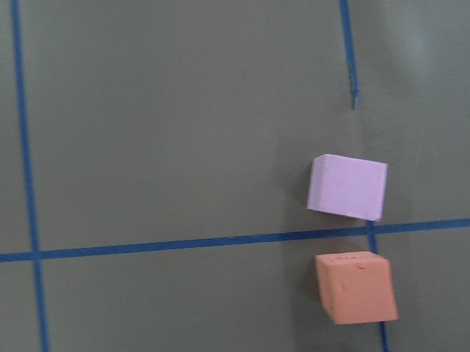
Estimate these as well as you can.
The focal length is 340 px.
What's the orange block near (355, 279)'s width? -> It's about 7.4 cm across.
what depth is the orange block near (355, 279) at -> 33.5 cm from the camera.
